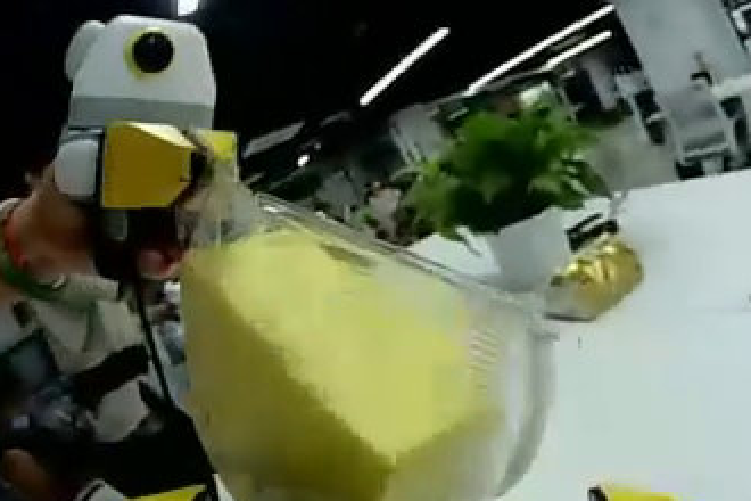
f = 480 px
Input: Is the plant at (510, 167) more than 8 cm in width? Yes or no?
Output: yes
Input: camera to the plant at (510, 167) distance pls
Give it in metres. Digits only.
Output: 0.77
